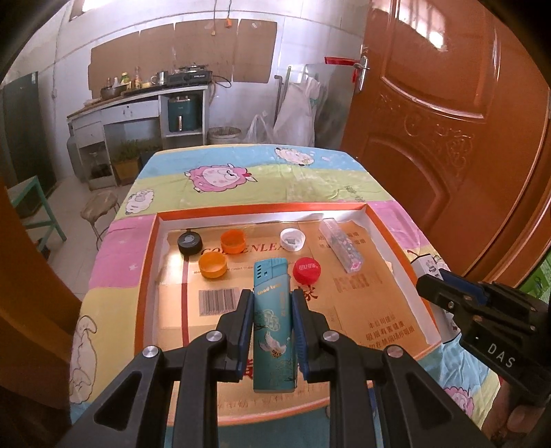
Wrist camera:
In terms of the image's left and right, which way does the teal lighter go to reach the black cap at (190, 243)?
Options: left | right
left
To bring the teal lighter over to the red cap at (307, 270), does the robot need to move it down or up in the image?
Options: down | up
up
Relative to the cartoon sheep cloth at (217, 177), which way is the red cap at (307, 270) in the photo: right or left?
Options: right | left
right
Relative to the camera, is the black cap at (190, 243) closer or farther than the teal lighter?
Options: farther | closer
farther
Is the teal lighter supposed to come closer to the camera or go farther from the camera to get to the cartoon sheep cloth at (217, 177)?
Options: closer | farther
farther
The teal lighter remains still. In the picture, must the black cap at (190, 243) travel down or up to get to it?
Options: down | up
down
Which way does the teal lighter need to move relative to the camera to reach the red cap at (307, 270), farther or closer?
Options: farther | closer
farther
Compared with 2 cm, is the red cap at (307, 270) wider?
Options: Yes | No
Yes
